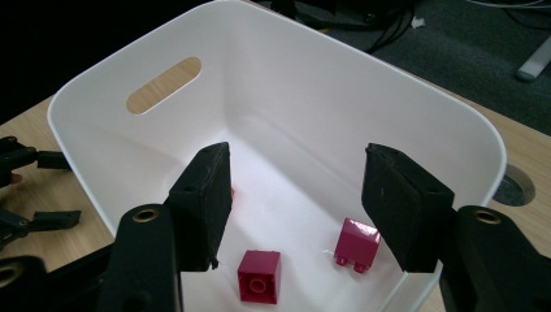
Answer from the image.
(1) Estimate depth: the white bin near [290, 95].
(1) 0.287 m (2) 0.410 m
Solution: (1)
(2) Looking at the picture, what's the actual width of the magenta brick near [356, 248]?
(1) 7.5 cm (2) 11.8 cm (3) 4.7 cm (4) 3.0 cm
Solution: (4)
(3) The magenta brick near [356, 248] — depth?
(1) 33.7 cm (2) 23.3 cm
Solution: (2)
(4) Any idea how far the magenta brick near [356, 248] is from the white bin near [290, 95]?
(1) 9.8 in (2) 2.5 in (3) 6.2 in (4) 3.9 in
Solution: (3)
